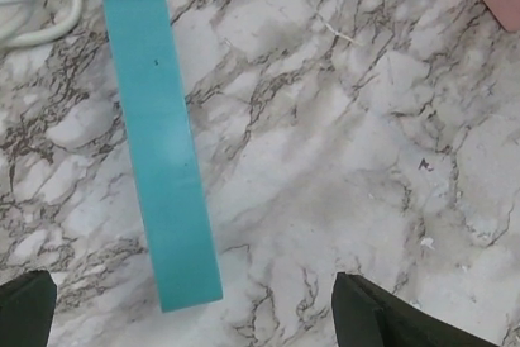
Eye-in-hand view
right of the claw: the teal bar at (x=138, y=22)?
No.
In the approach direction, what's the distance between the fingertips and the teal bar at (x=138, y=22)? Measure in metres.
0.148 m from the fingertips.
